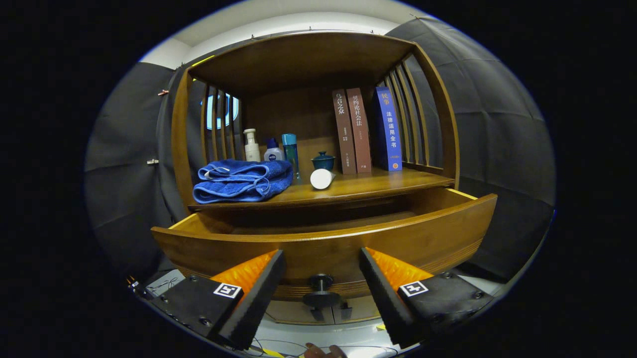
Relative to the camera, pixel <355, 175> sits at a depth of 39.7 centimeters.
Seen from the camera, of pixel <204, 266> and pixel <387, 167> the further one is pixel <387, 167>.
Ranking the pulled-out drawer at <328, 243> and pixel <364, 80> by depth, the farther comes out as pixel <364, 80>.
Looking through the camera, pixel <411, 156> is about 40.8 centimeters away.
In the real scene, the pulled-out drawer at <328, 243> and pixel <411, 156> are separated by 40.0 centimeters, point to point.
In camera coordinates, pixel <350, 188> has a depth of 28.5 centimeters.
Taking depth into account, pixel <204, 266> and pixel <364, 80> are 71.0 centimeters apart.
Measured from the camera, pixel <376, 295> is 7.9 centimeters away.
